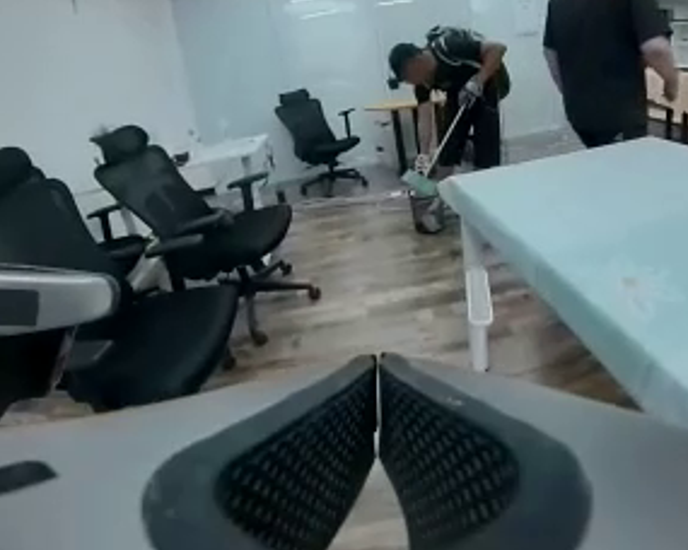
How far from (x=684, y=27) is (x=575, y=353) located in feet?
10.62

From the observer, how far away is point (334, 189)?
340.1 centimetres

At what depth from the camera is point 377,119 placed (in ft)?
11.94

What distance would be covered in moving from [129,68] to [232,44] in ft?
3.67

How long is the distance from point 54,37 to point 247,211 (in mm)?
1893

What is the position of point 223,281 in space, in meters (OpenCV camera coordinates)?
(-0.688, 0.049, 2.093)

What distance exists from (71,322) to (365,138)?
12.767 ft

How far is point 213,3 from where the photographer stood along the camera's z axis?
2.98 metres

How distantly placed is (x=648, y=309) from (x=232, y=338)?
5.538 ft

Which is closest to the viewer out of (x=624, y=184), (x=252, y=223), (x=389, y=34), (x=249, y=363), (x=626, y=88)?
(x=624, y=184)

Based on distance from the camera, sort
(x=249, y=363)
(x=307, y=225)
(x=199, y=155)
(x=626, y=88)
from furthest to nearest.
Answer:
(x=307, y=225)
(x=199, y=155)
(x=249, y=363)
(x=626, y=88)

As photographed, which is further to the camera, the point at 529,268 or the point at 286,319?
the point at 286,319

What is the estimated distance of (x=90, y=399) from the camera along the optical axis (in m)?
0.90

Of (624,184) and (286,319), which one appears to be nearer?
(624,184)

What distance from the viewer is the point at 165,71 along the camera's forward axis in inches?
125.10

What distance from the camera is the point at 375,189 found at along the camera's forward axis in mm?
3191

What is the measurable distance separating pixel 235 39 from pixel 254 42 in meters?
0.21

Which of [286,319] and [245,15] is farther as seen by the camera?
[245,15]

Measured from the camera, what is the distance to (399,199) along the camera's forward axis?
2.90 m

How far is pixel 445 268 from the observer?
6.362 ft

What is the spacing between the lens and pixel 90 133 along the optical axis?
2.24m

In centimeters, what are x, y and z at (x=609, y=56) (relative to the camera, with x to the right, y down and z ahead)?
(102.3, -78.8, 100.5)

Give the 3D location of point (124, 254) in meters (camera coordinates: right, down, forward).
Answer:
(-1.117, -0.062, 1.755)
